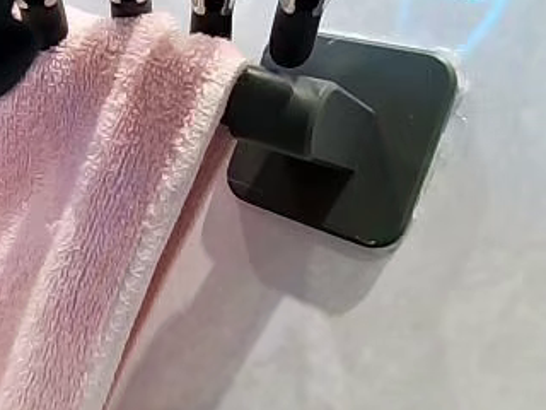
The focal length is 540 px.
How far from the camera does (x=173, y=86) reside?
14.2 cm

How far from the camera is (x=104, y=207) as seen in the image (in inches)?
5.57

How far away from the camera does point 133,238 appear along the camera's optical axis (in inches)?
5.47

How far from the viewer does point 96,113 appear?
0.479 feet

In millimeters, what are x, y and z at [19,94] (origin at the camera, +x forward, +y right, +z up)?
(155, -78, 34)

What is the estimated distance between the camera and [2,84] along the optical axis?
5.7cm

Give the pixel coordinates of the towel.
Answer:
[82,188]

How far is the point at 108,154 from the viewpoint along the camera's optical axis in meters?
0.143

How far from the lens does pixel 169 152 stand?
139 mm

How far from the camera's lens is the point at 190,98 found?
5.51 inches
